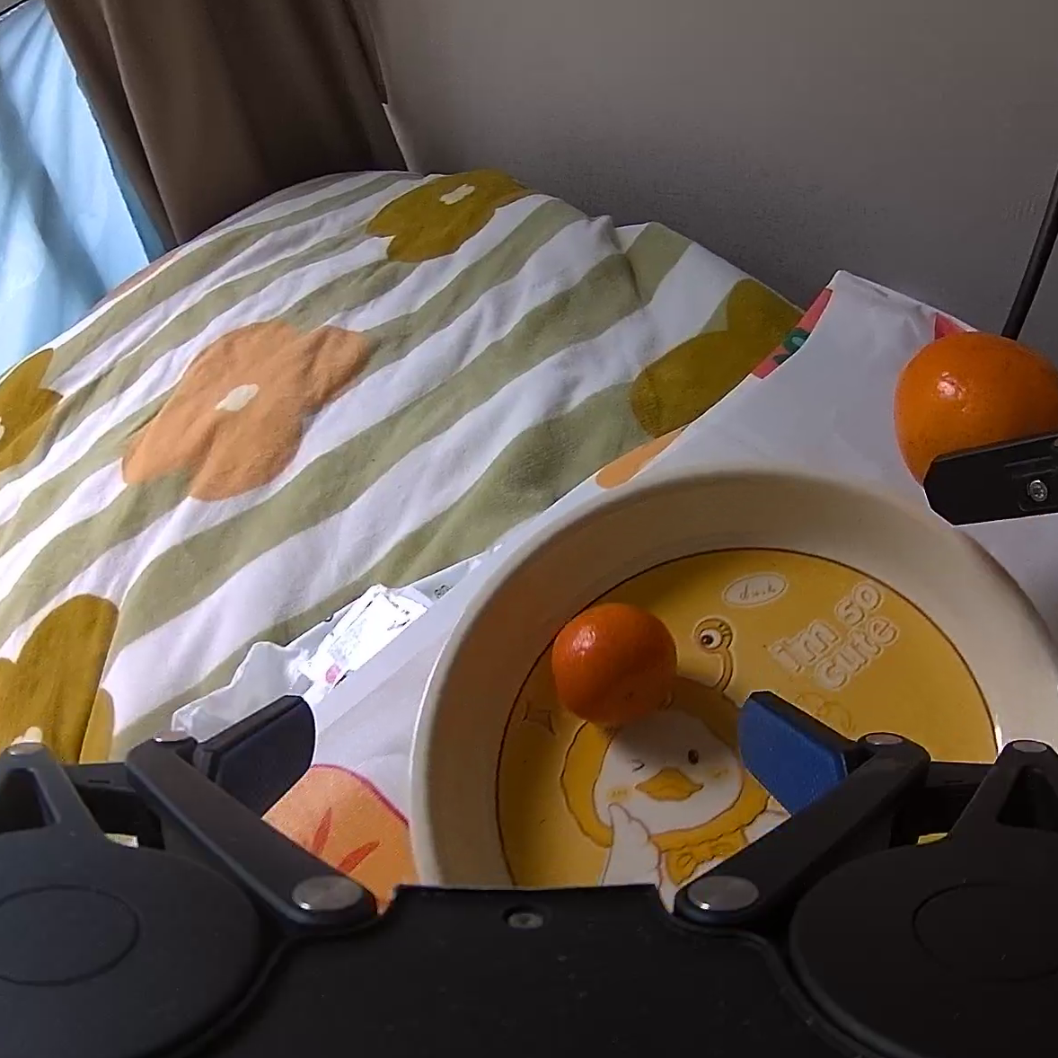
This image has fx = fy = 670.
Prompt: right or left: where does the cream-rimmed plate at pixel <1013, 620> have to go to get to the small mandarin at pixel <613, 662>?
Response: Left

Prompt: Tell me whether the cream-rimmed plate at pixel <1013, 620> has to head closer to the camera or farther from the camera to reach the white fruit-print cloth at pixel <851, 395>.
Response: Farther

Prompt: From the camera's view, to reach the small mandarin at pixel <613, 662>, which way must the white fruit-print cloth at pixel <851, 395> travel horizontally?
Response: Left

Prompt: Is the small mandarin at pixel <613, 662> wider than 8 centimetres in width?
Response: No

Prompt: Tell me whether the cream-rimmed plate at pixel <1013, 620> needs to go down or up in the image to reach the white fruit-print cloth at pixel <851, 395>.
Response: Up

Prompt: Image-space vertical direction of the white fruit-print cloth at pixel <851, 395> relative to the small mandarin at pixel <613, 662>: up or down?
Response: Up

